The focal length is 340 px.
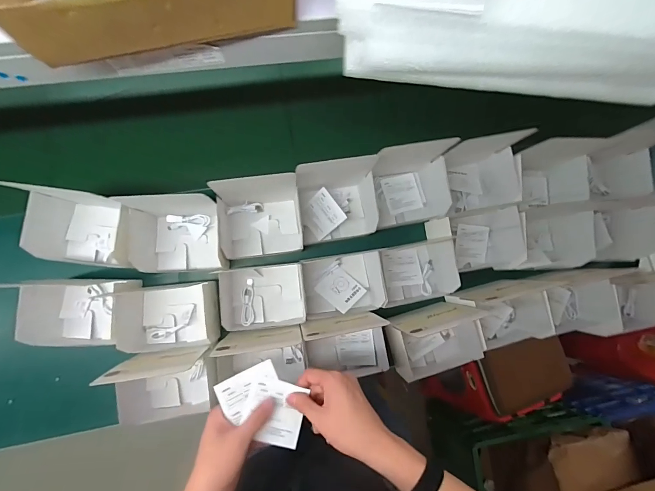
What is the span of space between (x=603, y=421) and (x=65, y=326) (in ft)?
5.005

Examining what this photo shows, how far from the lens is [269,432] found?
1.507 ft

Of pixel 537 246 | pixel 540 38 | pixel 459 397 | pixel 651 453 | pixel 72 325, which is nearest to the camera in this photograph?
pixel 540 38

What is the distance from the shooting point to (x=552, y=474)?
3.193ft

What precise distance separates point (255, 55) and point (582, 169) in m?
0.705

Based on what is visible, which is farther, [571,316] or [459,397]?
[459,397]

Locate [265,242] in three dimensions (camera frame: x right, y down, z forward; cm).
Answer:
(-13.0, -0.5, 71.4)

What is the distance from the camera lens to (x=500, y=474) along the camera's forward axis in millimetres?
1204

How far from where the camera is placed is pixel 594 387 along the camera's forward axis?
1324 mm

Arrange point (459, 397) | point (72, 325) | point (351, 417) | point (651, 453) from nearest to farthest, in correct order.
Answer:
point (351, 417) → point (72, 325) → point (651, 453) → point (459, 397)

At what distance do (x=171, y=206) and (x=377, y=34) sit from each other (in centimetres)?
57.2

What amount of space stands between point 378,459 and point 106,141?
2.109 feet

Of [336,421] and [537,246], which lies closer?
[336,421]

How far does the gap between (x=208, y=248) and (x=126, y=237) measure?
0.150 metres

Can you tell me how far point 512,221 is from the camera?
705 millimetres

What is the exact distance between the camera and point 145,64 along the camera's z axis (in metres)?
0.321

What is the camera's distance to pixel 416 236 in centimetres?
77.2

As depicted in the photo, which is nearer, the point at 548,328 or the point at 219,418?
the point at 219,418

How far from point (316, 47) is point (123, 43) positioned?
186 millimetres

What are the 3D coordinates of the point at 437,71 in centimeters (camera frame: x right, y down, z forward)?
(8.7, -13.9, 27.3)

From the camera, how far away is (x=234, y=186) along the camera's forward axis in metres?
0.663

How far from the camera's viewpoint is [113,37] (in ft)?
0.836

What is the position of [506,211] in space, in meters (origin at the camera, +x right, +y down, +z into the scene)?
(0.377, -0.071, 0.721)
